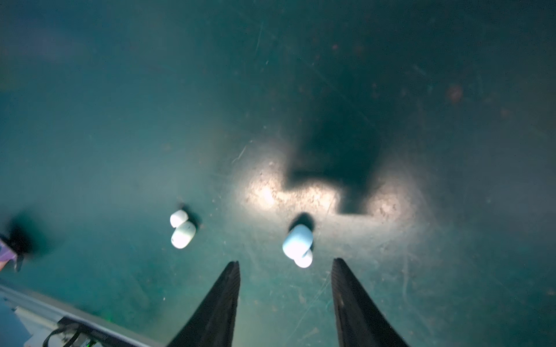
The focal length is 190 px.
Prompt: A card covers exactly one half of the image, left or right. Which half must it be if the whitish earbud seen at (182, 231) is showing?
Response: right

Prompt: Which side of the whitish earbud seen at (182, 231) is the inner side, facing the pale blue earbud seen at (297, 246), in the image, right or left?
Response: right

